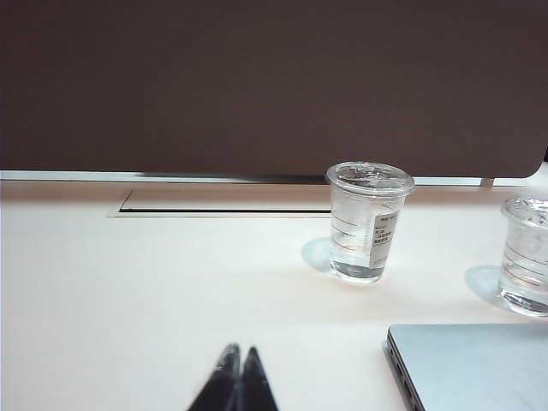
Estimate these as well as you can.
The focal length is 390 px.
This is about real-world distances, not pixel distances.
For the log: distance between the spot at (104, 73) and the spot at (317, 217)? 41.9 cm
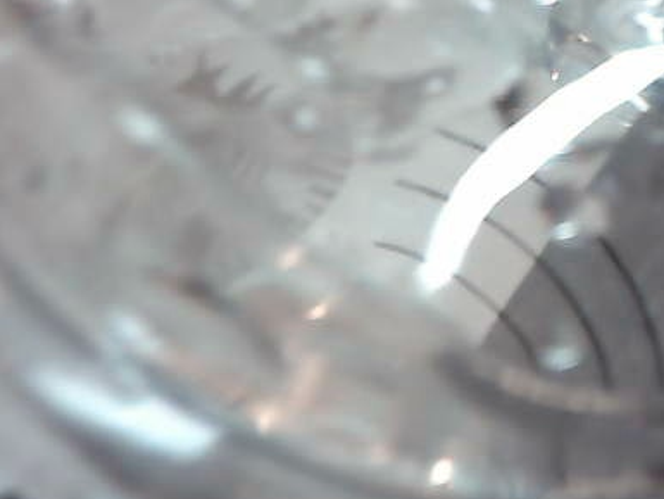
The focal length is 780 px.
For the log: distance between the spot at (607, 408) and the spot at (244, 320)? 9.1 cm
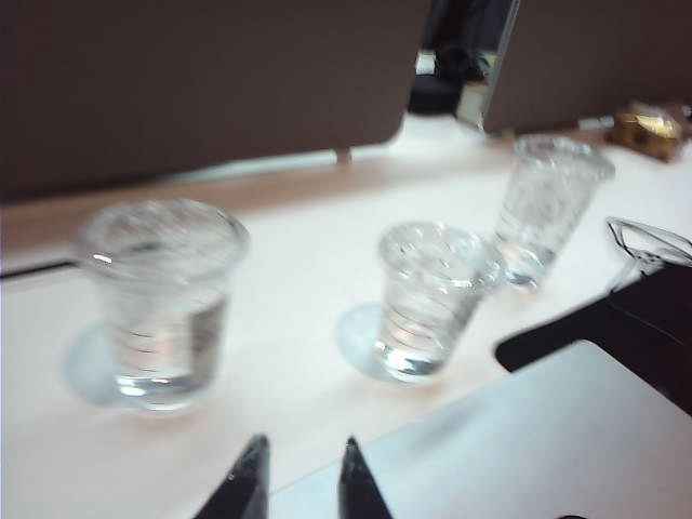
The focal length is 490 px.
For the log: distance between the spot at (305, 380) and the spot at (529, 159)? 29.2 cm
